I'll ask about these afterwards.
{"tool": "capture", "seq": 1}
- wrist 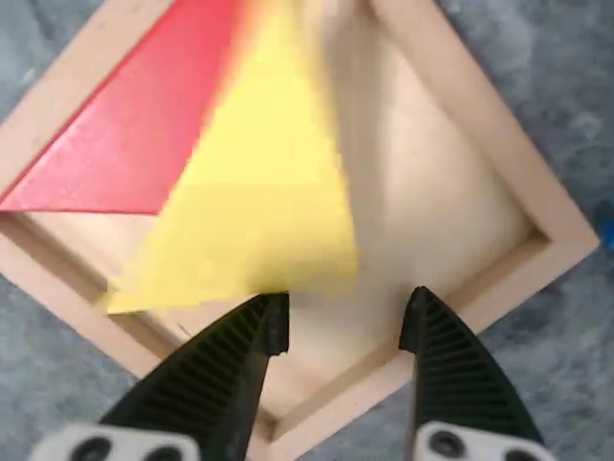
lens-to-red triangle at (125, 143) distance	4.3 in
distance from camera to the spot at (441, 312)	4.3 in
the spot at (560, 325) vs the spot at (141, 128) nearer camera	the spot at (141, 128)
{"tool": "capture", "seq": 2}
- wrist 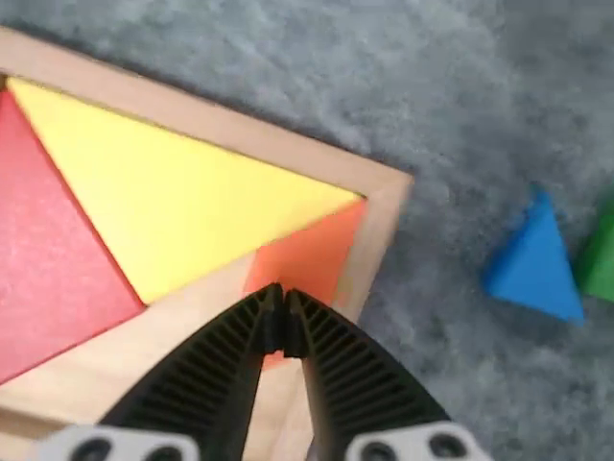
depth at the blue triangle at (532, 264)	5.4 in
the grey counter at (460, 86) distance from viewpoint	5.2 in
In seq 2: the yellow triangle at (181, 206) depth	5.1 in
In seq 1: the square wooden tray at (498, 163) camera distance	4.5 in
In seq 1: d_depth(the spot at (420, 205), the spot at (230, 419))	1.5 in
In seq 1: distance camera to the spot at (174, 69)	4.1 in
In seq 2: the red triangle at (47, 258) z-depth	5.2 in
